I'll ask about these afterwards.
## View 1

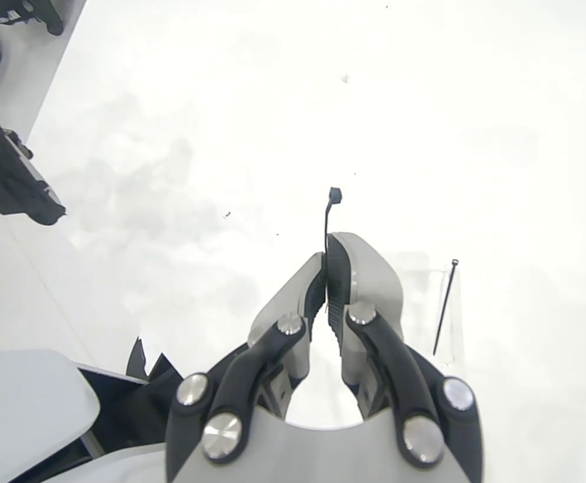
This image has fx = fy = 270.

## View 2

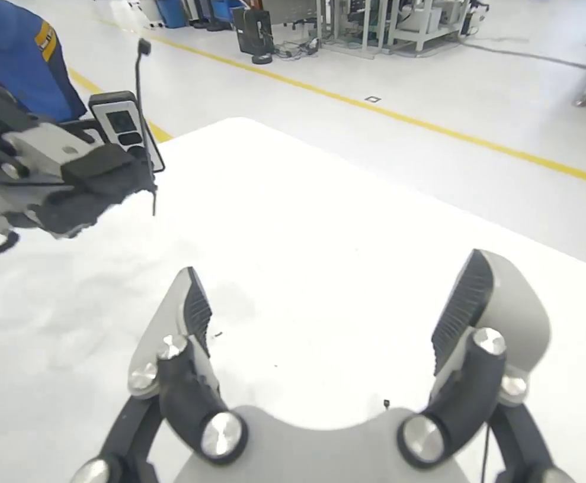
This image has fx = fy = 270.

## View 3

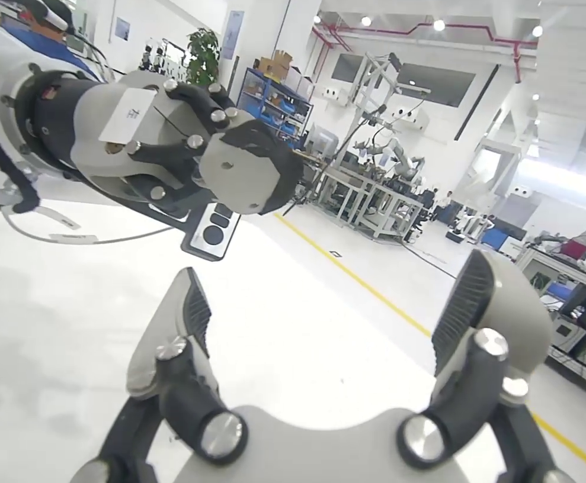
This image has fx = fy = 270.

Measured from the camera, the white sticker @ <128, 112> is 16.4 cm away.
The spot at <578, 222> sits 452.5 cm from the camera.
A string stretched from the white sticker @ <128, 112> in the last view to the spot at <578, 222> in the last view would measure 719.7 cm.
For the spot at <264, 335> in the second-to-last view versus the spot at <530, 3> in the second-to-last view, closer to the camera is the spot at <264, 335> in the second-to-last view.
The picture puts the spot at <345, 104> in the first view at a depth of 28.4 cm.
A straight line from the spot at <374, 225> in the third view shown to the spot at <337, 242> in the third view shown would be 118.9 cm long.
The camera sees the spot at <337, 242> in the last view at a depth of 319.7 cm.
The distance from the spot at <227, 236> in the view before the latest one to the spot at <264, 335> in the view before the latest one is 17.4 cm.
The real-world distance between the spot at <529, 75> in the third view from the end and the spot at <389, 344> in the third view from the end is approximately 28.0 cm.
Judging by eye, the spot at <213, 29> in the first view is 37.7 cm from the camera.
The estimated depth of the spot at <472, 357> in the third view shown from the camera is 6.1 cm.
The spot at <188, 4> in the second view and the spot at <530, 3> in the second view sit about 555.5 cm from each other.
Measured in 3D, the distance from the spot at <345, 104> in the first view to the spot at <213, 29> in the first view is 22.7 cm.
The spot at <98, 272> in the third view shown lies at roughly 40.2 cm from the camera.
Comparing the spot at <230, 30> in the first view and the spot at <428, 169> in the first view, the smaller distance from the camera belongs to the spot at <428, 169> in the first view.
